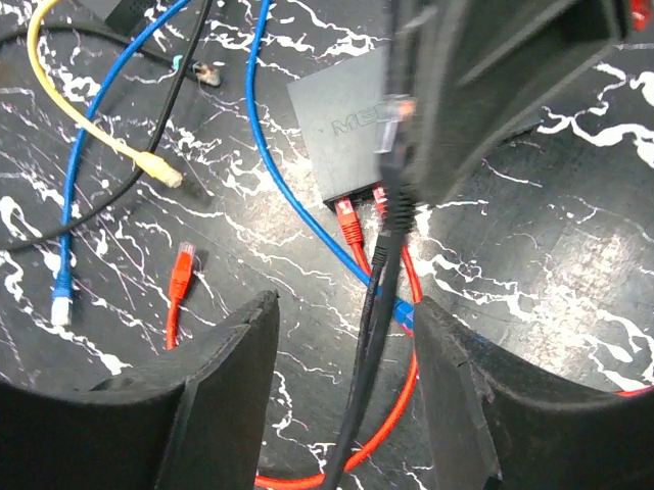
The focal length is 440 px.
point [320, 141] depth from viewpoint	32.3 cm
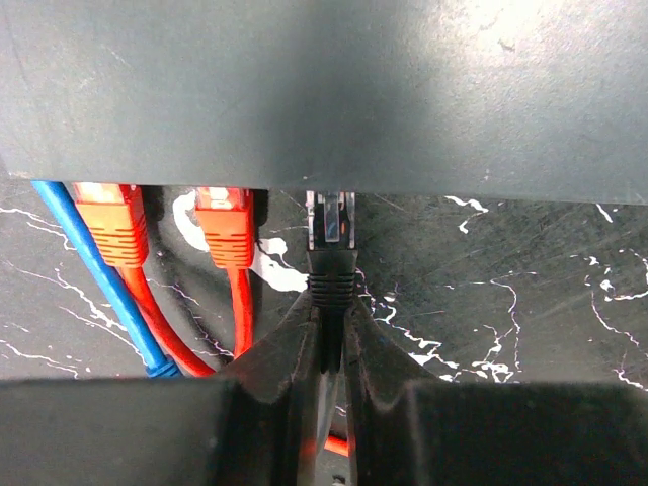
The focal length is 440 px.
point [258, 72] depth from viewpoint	8.7 cm
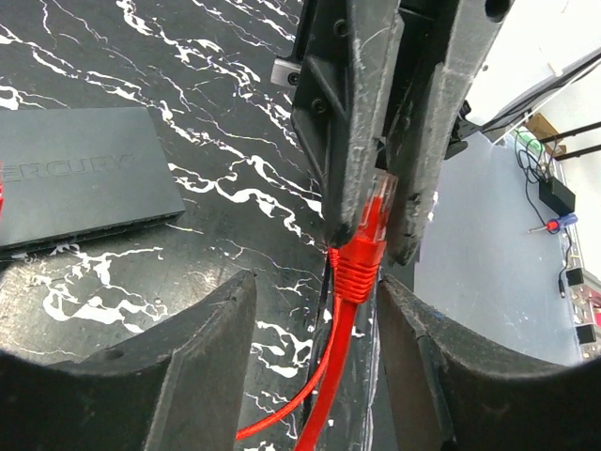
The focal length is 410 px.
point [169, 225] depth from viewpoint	35.0 cm
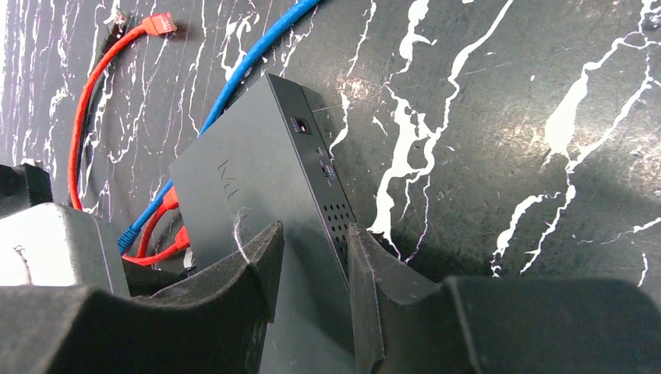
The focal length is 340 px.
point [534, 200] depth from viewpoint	12.2 cm
